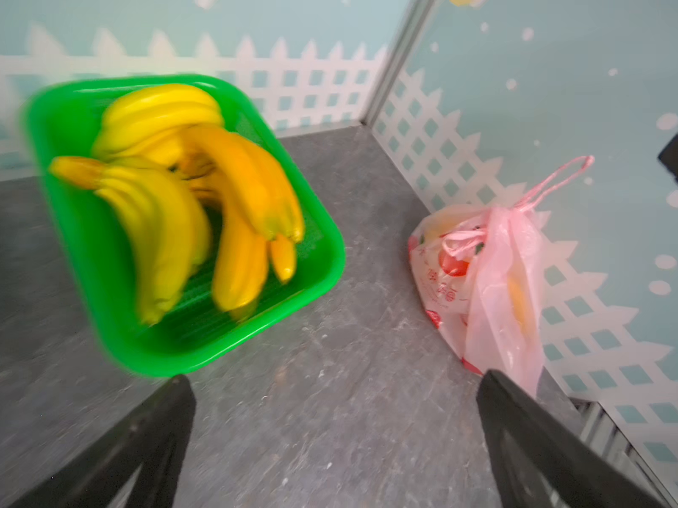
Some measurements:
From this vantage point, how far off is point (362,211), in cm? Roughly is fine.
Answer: about 56 cm
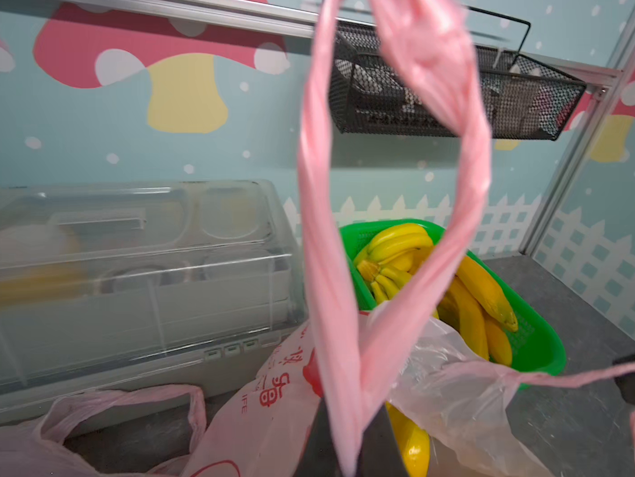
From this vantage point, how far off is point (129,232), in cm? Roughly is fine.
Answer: about 34 cm
